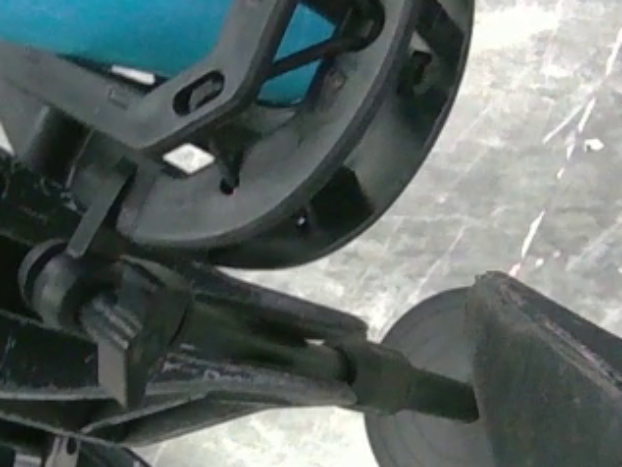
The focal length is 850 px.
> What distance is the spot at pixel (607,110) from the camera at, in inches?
16.0
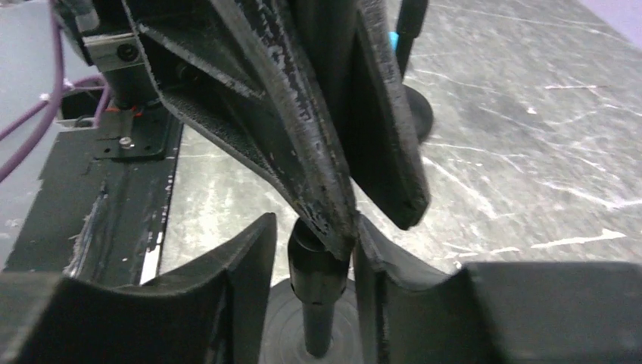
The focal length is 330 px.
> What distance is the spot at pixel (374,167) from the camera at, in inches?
3.1
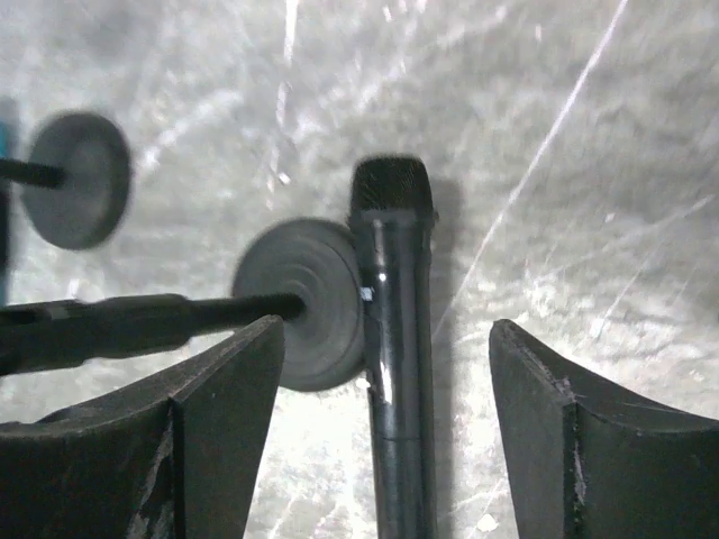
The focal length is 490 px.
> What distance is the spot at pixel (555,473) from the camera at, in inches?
3.3
